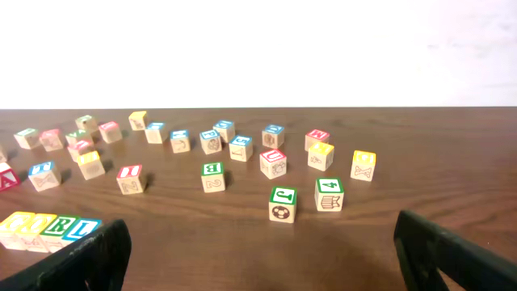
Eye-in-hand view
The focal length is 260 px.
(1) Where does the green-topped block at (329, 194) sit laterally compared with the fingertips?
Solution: Right by 0.087 m
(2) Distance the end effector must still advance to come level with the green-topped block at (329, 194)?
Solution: Approximately 0.192 m
